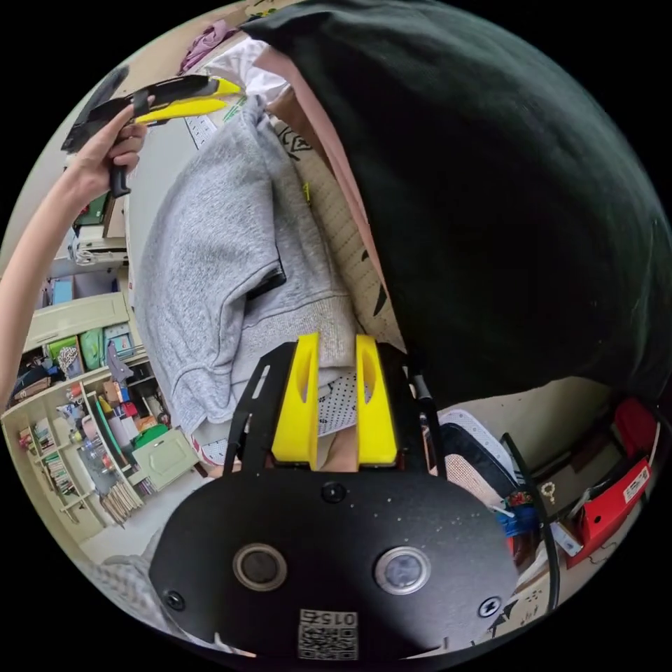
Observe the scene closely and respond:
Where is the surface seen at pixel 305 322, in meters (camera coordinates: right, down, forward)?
(-0.024, -0.015, 0.149)

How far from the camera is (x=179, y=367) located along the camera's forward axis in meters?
0.17

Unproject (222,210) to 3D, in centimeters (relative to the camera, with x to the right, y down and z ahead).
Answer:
(-9.4, -10.7, 12.3)

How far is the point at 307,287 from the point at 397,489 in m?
0.14

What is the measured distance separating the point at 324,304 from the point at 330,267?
0.093ft

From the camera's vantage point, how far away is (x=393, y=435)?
0.07 m

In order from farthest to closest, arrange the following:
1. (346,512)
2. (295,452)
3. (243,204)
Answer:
(243,204), (295,452), (346,512)

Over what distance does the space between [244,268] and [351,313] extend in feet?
0.28

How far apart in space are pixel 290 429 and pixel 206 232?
0.17 metres

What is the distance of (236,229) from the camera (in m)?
0.12

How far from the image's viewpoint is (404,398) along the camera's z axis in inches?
3.07

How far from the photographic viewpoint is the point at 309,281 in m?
0.14

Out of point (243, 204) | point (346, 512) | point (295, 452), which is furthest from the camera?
point (243, 204)

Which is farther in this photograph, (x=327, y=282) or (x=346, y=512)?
(x=327, y=282)

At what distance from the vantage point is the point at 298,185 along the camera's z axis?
129 millimetres

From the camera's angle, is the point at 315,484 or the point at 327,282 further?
the point at 327,282

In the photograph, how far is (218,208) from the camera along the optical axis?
0.405ft

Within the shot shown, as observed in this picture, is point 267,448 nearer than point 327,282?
Yes

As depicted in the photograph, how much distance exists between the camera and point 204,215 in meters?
0.13

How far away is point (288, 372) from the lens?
91 mm

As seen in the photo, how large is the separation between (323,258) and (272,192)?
0.08 metres

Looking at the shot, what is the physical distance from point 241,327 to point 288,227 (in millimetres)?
92

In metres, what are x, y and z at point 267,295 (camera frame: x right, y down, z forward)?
(-0.059, -0.039, 0.156)
